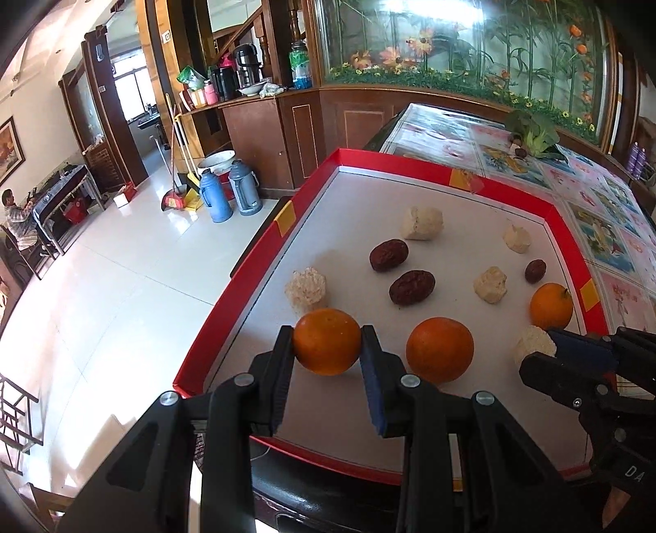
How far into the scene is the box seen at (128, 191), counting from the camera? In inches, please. Roughly 83.8 in.
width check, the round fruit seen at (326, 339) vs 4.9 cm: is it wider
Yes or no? No.
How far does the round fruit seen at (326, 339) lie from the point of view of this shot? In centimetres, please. Roughly 10.1 cm.
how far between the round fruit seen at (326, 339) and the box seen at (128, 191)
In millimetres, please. Roughly 3165 mm.
